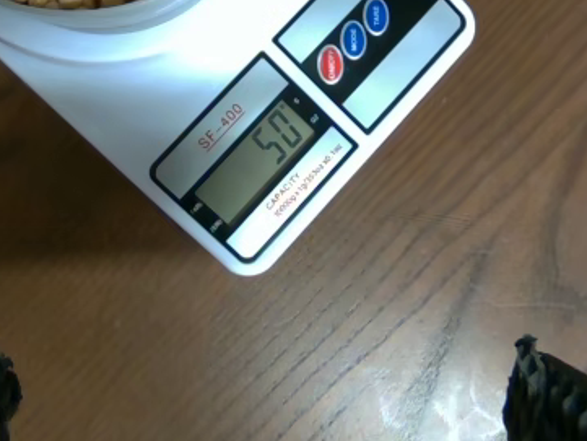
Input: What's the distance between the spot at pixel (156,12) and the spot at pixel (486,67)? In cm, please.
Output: About 15.5 cm
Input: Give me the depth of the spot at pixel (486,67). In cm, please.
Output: About 24.2 cm
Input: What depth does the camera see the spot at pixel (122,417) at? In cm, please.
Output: About 21.9 cm
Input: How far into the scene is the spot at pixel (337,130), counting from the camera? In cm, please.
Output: About 21.7 cm
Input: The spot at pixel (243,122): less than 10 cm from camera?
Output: No
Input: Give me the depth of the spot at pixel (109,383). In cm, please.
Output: About 21.9 cm
